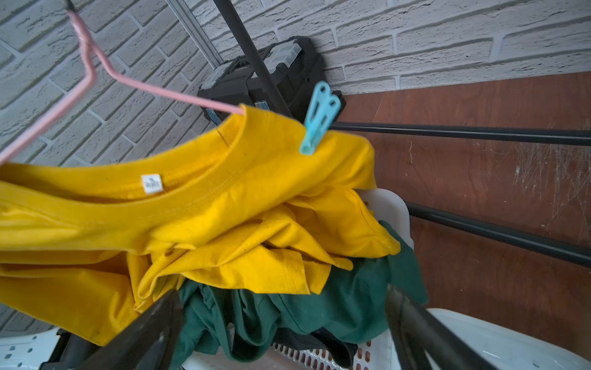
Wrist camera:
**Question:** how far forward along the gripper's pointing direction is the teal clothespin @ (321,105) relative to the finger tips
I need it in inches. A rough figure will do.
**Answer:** 4 in

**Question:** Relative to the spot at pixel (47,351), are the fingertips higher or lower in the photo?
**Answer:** higher

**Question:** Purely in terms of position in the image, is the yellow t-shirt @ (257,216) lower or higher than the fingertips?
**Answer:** higher

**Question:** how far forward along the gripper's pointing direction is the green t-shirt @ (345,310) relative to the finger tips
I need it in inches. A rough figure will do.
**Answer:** 3 in

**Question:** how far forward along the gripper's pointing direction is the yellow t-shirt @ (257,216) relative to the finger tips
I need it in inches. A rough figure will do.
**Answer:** 5 in

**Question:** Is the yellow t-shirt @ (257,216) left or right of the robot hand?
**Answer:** left

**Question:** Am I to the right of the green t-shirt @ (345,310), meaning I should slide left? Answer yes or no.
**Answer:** no

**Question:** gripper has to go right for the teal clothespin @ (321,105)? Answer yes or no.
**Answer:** yes

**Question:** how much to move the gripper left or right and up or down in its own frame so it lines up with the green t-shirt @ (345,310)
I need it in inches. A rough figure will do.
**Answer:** 2 in to the right, 5 in down

